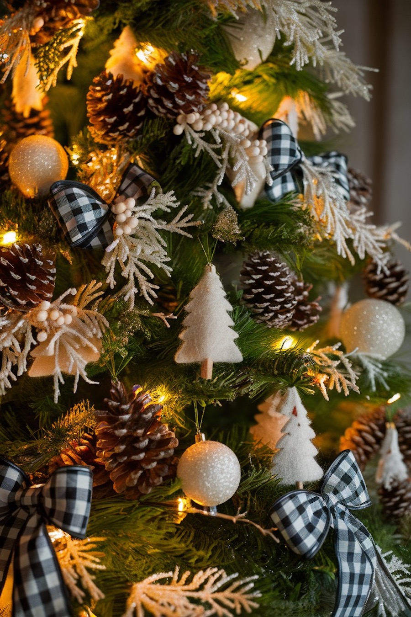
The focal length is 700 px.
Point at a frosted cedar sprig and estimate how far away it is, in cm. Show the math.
Pixel: (144, 246)
Endpoints: (120, 294), (172, 190)
Size in the image = sqrt((172 - 120)^2 + (294 - 190)^2) = 116 px
Physical size ≈ 10.4 cm
Depth = focal length * physical size / size in the image = 700 * 10.4 / 116 = 62.8 cm
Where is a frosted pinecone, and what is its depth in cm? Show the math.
Pixel: (268, 289)
Endpoints: (256, 252), (281, 328)
Size in the image = sqrt((281 - 256)^2 + (328 - 252)^2) = 80 px
Physical size ≈ 7.9 cm
Depth = focal length * physical size / size in the image = 700 * 7.9 / 80 = 69.1 cm
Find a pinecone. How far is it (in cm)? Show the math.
Pixel: (134, 442)
Endpoints: (119, 381), (146, 492)
Size in the image = sqrt((146 - 119)^2 + (492 - 381)^2) = 114 px
Physical size ≈ 10.2 cm
Depth = focal length * physical size / size in the image = 700 * 10.2 / 114 = 62.6 cm
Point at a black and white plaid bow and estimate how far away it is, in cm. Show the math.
Pixel: (92, 208)
Endpoints: (60, 226), (151, 176)
Size in the image = sqrt((151 - 60)^2 + (226 - 176)^2) = 104 px
Physical size ≈ 9.4 cm
Depth = focal length * physical size / size in the image = 700 * 9.4 / 104 = 63.3 cm
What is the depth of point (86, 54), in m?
0.763
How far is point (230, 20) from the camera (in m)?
0.722
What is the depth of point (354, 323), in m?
0.812
